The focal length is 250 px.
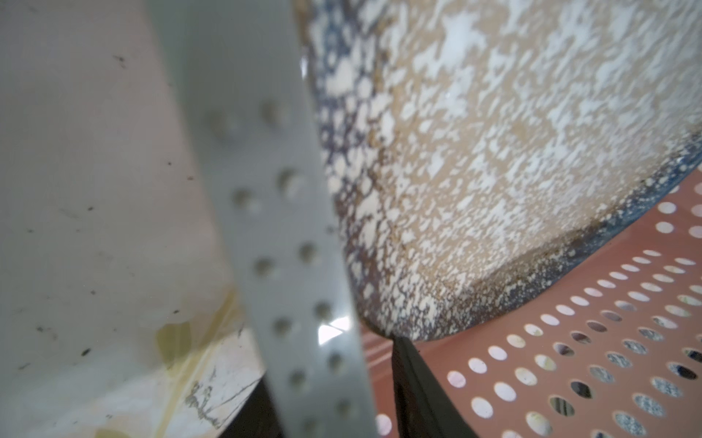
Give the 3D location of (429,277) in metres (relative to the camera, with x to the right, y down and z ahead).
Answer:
(0.034, 0.025, 0.102)

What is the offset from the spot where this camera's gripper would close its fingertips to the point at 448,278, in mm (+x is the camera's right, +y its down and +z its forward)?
(47, -22, 19)

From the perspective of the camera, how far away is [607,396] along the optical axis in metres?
0.125

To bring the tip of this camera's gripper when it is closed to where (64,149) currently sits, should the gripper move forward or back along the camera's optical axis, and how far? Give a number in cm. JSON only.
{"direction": "back", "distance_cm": 1.8}

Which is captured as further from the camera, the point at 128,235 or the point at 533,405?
the point at 533,405

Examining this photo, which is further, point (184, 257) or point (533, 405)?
point (533, 405)

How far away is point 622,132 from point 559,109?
0.062 meters

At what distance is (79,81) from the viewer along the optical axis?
0.076 meters

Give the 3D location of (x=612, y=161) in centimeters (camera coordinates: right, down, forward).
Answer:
(13.5, -2.5, 12.5)

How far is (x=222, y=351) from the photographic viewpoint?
10.5cm

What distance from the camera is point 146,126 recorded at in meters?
0.084

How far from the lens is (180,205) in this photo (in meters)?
0.091

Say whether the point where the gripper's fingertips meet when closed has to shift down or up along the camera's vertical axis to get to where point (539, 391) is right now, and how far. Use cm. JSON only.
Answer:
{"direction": "down", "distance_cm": 3.7}

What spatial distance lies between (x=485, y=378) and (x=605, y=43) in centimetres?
14.5

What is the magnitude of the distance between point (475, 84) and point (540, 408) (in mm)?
149

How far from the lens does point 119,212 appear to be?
8.5 cm

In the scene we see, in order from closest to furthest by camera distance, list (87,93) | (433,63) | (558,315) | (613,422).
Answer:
(433,63)
(87,93)
(613,422)
(558,315)

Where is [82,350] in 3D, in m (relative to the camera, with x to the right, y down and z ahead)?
(-0.093, 0.046, 0.087)

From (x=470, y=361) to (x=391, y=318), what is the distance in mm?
86

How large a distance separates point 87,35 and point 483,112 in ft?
0.391

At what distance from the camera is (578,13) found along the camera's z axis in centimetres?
6.3

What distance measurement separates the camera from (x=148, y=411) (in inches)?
3.88

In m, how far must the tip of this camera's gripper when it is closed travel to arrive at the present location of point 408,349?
0.025

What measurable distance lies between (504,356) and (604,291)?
3.81 inches

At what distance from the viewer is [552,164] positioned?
10.1 cm

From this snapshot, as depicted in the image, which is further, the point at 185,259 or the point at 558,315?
the point at 558,315

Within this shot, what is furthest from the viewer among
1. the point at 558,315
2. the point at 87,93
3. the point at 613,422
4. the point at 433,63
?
the point at 558,315
